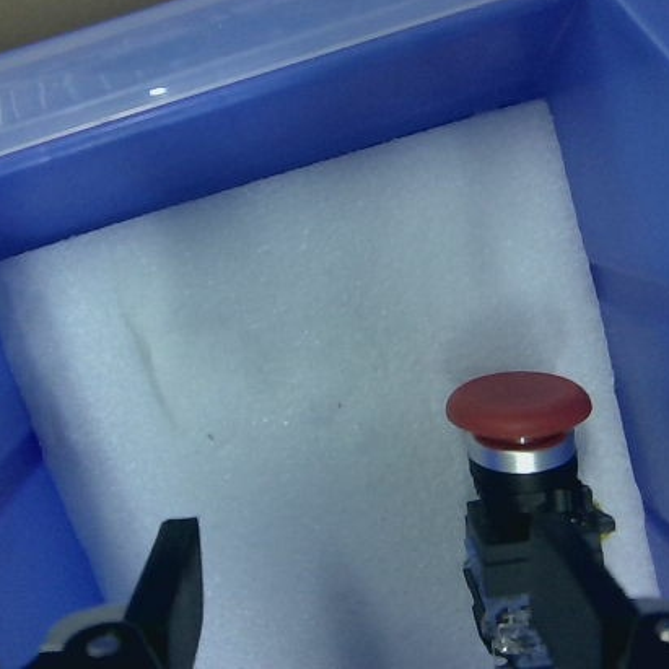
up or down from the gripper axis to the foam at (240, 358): up
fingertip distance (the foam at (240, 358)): 3 in
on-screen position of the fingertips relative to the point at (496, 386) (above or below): below
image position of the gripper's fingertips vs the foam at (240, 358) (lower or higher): lower
